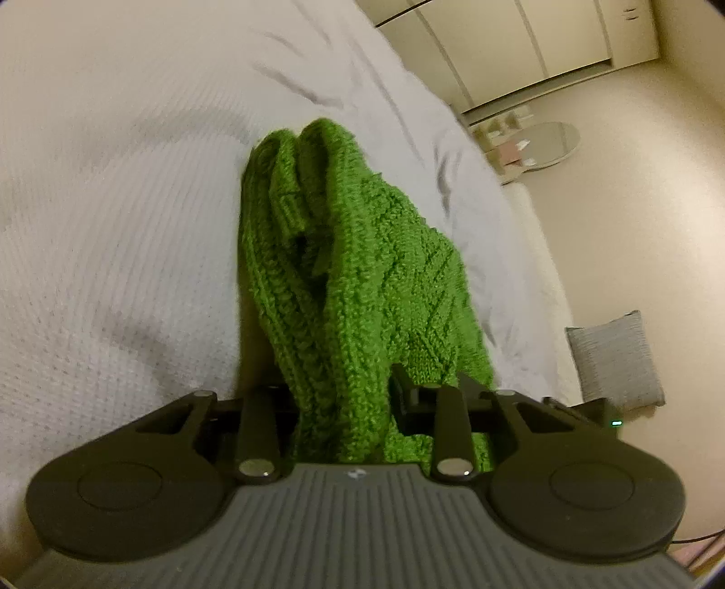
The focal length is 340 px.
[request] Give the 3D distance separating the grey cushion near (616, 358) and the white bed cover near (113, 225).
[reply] 152.9 cm
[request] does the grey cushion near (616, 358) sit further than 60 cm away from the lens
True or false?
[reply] True
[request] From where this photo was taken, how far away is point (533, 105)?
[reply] 188.7 cm
